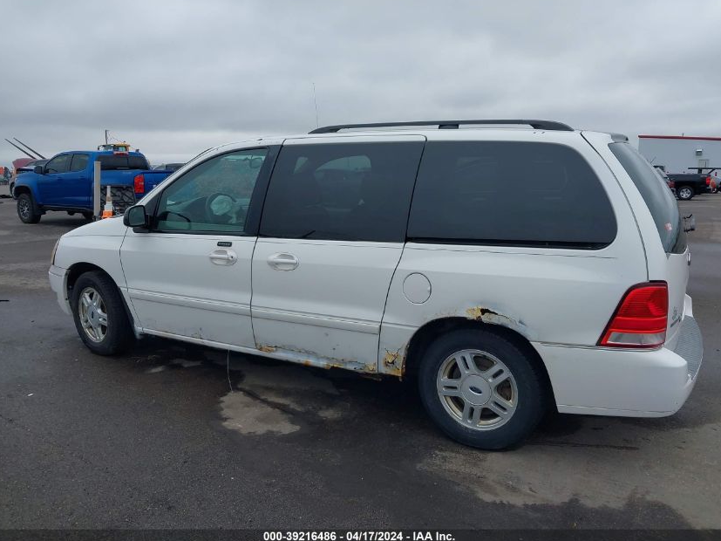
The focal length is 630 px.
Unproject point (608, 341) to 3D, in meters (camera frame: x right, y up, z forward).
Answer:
(1.26, -0.36, 3.19)

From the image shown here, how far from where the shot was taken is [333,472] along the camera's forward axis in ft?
11.3

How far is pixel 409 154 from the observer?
3.85 meters

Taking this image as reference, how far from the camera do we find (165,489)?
3.25 metres

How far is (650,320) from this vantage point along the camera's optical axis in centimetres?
315

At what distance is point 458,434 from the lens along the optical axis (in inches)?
146

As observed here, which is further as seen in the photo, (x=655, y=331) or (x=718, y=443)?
(x=718, y=443)

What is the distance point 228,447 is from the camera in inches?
147

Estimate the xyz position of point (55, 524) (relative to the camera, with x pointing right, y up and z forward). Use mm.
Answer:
(-1420, -1182, 2954)

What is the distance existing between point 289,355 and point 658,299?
89.5 inches

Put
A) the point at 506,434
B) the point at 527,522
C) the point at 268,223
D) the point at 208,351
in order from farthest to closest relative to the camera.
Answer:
the point at 208,351 > the point at 268,223 > the point at 506,434 > the point at 527,522

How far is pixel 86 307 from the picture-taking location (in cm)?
537

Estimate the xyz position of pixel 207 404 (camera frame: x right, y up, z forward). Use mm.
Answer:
(-1049, -920, 4359)

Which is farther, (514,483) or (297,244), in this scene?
(297,244)

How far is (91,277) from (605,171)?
158 inches

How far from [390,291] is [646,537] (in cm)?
178

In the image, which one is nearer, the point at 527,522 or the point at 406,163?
the point at 527,522

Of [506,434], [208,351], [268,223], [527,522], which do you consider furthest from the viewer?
[208,351]

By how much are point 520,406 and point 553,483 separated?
16.8 inches

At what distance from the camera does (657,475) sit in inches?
135

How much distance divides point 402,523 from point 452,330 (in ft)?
3.67

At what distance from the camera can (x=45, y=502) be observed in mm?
3132

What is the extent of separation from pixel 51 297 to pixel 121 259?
3394mm
